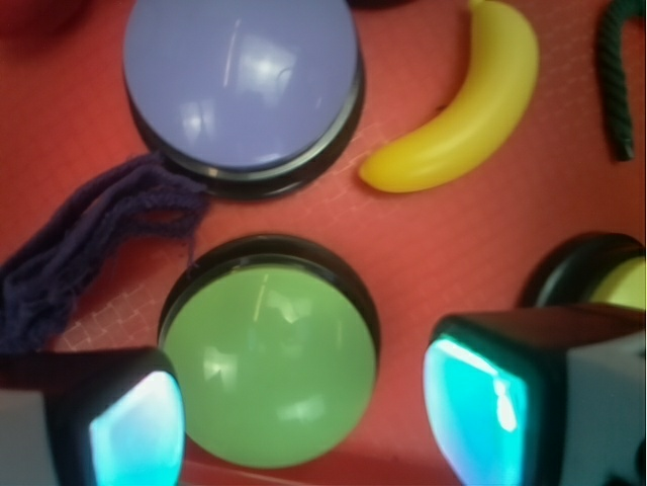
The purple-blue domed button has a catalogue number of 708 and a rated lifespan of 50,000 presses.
Question: Depth-wise, which is further back, pixel (442, 194) or pixel (307, 302)?
Answer: Pixel (442, 194)

Question: If I'm looking through this camera, how far away is pixel (642, 308)? Roughly is fine. Don't use digits.
Answer: Eleven centimetres

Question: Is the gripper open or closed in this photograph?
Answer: Open

Question: what is distance of the green button near (269, 370) to the camera
Roughly is fine. Don't use digits.
Answer: Ten centimetres

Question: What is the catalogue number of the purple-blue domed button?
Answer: Its catalogue number is 708.

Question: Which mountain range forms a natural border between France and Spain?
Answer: The Pyrenees

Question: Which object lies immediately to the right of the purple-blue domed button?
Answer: A yellow toy banana

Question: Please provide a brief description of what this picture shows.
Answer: The picture shows a robot gripper over a red surface holding several round domed buttons, a yellow toy banana, a piece of dark purple fabric and a dark green cord.

